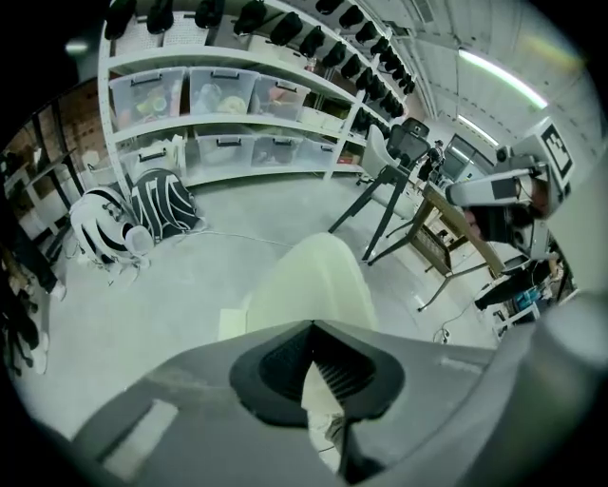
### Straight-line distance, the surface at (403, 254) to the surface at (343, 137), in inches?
53.7

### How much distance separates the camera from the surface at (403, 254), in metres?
1.186

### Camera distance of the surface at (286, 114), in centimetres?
86.4

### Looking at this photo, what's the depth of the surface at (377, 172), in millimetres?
672

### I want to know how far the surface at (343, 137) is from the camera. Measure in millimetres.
1317

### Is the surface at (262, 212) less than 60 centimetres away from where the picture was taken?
nope

